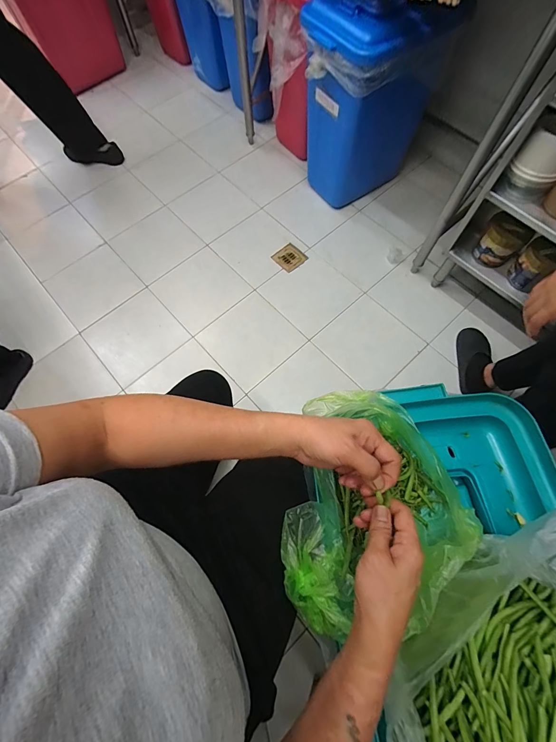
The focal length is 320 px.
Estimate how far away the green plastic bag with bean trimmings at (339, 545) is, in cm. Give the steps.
Edge pixels: (342, 392), (342, 645)
Physical span: about 32.3 cm
Span in pixels = 645 - 392 = 253 px
Distance = focal length * physical span / span in pixels = 320 * 32.3 / 253 = 40.9 cm
